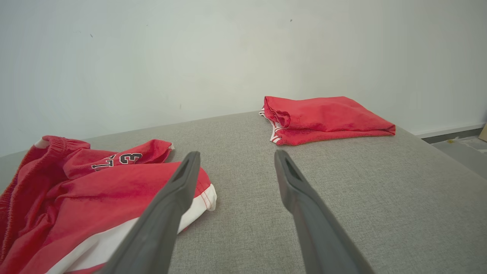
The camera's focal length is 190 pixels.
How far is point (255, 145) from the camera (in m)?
0.33
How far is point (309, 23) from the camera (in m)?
0.54
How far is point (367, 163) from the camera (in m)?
0.27
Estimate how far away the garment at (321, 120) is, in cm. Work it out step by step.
Real span ≈ 21.2 cm
Edges: (269, 120), (386, 120)
Span in the image = 386 - 269 = 117 px
Depth = focal length × real span / span in the image = 190 × 21.2 / 117 = 34.4 cm
